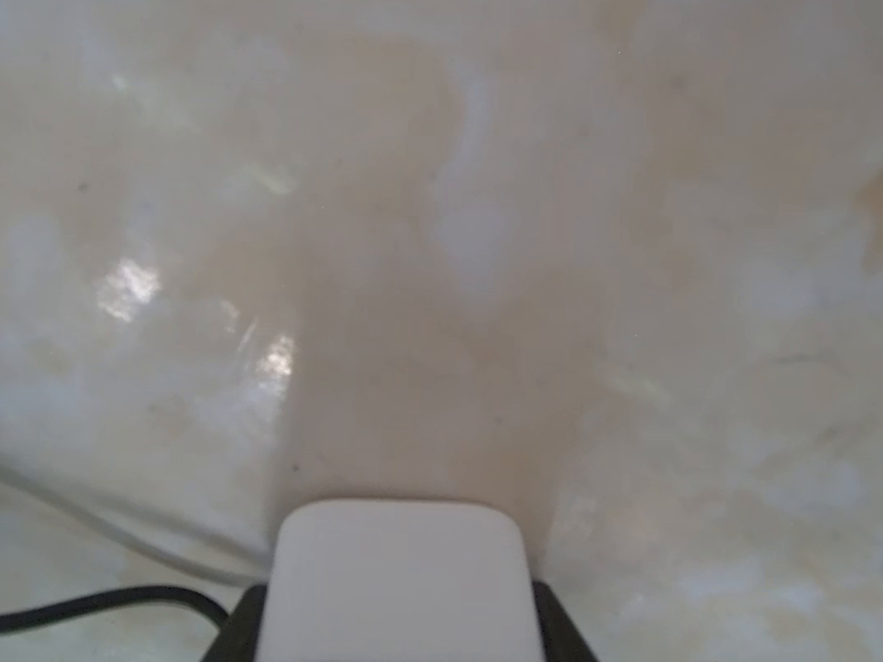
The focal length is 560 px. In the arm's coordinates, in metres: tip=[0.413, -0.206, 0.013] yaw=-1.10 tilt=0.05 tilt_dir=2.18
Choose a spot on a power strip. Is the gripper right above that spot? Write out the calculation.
Power strip: at (391, 618)
Spot straight below the gripper: (401, 617)
Gap right in the image ≈ -0.001 m
Gap up in the image ≈ 0.022 m
Image right, in the arm's axes = (cos(yaw), sin(yaw)) = (cos(-1.10), sin(-1.10)) = (0.454, -0.891)
Image up, in the arm's axes = (-sin(yaw), cos(yaw)) = (0.891, 0.454)
Move = gap right × image right + gap up × image up = -0.001 × (0.454, -0.891) + 0.022 × (0.891, 0.454) = (0.019, 0.011) m
New position = tip + move = (0.413, -0.206) + (0.019, 0.011) = (0.432, -0.195) m
Distance to move = √(0.019² + 0.011²) = 0.022 m
Lined up (within 0.02 m)? 0.022 ≥ 0.02, so no
